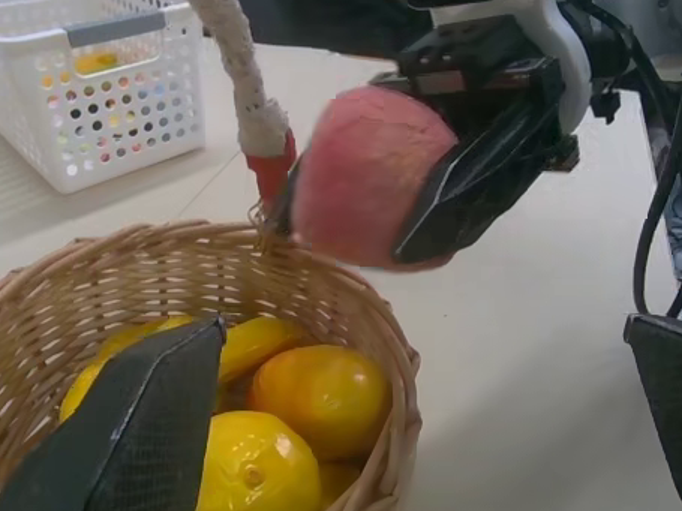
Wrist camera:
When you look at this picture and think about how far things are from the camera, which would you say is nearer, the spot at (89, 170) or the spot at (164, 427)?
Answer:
The spot at (164, 427) is nearer.
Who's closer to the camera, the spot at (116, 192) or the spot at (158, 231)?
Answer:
The spot at (158, 231) is closer.
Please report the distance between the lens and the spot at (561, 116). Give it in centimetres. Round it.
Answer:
Roughly 20 centimetres from the viewpoint.
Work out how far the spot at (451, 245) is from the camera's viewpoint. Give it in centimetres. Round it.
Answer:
17 centimetres from the camera.
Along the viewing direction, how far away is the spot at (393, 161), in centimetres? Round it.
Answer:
Its depth is about 16 centimetres.
